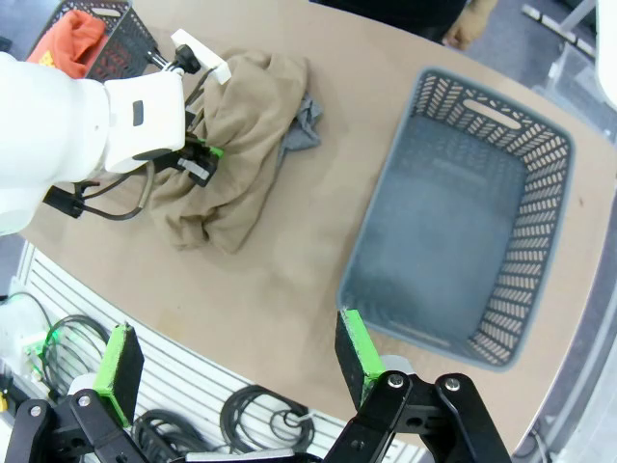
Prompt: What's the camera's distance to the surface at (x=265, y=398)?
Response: Approximately 61.8 centimeters.

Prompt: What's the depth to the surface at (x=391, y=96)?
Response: Approximately 48.0 centimeters.

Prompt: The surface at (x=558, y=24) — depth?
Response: Approximately 123.3 centimeters.

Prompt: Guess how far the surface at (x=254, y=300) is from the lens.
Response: Approximately 48.7 centimeters.

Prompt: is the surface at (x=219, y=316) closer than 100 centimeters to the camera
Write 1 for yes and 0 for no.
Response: 1

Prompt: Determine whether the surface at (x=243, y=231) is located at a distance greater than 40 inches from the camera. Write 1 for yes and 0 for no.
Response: 0

